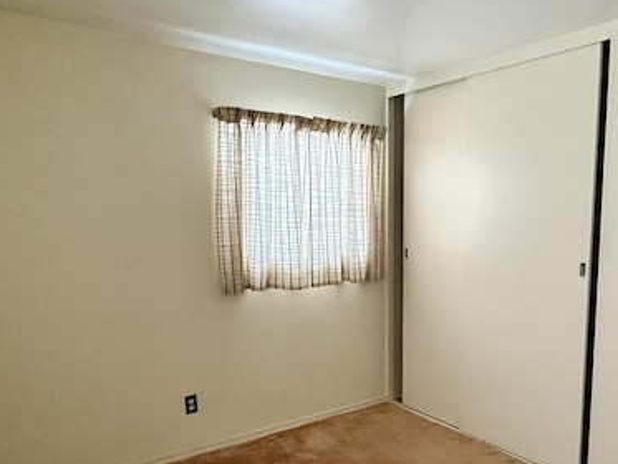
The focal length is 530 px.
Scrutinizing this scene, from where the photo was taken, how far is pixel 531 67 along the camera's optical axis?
9.20 ft

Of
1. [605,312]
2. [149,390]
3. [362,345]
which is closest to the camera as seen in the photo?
[605,312]

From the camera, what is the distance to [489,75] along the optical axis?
120 inches

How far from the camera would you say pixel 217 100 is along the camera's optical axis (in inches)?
127

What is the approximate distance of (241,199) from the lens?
322 centimetres

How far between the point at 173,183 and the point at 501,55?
77.3 inches

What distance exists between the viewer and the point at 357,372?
12.4 feet

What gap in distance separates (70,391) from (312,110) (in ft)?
6.98

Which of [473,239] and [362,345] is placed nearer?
[473,239]

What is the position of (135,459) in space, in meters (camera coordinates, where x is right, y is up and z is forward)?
(-0.95, -1.27, 3.02)

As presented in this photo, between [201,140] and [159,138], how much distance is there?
0.72 feet

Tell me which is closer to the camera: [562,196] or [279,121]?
[562,196]

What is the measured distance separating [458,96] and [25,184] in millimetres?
2388

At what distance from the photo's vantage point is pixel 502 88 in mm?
2971

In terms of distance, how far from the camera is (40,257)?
2.80 meters

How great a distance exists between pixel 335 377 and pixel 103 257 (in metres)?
1.68

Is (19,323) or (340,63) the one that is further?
(340,63)

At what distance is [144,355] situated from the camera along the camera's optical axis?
3043 millimetres

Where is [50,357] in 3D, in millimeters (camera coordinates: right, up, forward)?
(-1258, -633, 2819)

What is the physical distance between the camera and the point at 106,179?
116 inches

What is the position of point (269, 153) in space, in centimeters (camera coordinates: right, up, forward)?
(-22, 46, 330)

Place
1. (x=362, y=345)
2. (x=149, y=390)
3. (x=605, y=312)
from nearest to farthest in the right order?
(x=605, y=312) → (x=149, y=390) → (x=362, y=345)

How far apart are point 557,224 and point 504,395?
107 centimetres
